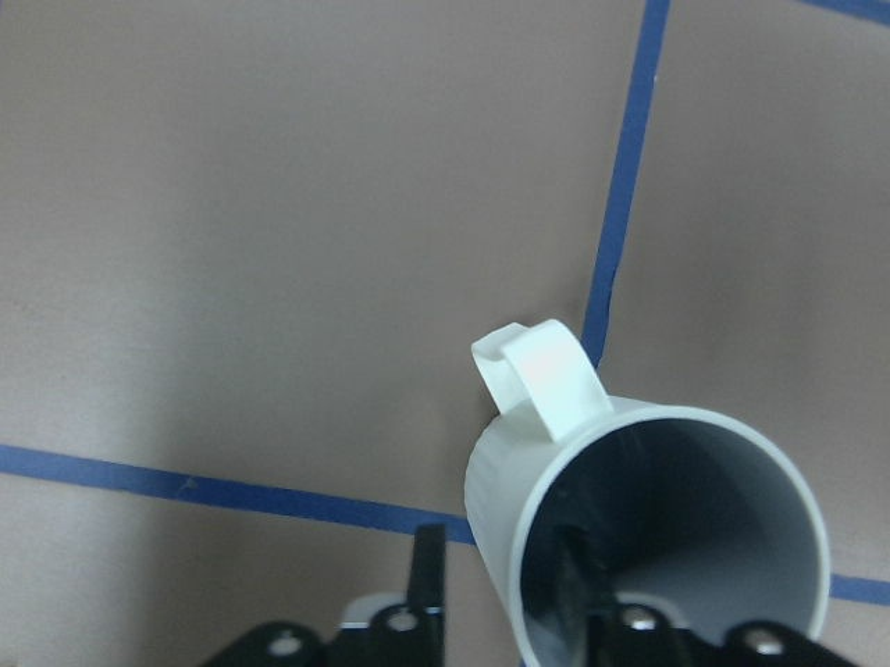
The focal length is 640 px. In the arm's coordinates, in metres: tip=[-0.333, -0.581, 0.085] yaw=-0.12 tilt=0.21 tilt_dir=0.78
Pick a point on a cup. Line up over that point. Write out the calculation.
Cup: pixel (700, 520)
Spot straight below the gripper: (498, 567)
Gap right in the image ~ 0.074 m
Gap up in the image ~ -0.001 m
Image right, in the arm's axes = (cos(yaw), sin(yaw)) = (cos(-0.12), sin(-0.12)) = (0.993, -0.120)
Image up, in the arm's axes = (-sin(yaw), cos(yaw)) = (0.120, 0.993)
Move = gap right * image right + gap up * image up = 0.074 * (0.993, -0.120) + (-0.001) * (0.120, 0.993) = (0.073, -0.010) m
Goal = tip + move = (-0.333, -0.581) + (0.073, -0.010) = (-0.260, -0.591) m
Length of the move = sqrt(0.073**2 + (-0.010)**2) = 0.074 m
Lined up before moving (within 0.02 m)? 0.074 >= 0.02, so no
